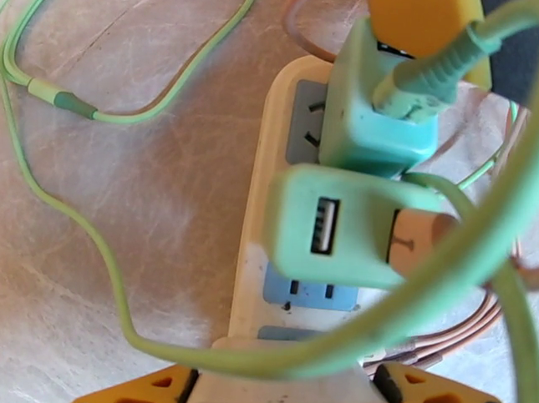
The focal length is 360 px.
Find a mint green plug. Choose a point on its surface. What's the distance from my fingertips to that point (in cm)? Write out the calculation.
Where the fingertips would meet: pixel (290, 374), depth ≈ 9.0 cm
Mint green plug: pixel (338, 247), depth ≈ 8.2 cm
Ahead = object depth - fingertip depth = 8.2 - 9.0 = -0.8 cm
Right of the fingertips ≈ 1.1 cm
Down from the fingertips ≈ -3.8 cm
Total distance = sqrt(ahead^2 + right^2 + down^2) = sqrt((-0.8)^2 + 1.1^2 + (-3.8)^2) = 4.0 cm
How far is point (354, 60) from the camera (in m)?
0.09
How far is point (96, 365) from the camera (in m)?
0.13
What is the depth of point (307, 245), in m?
0.08
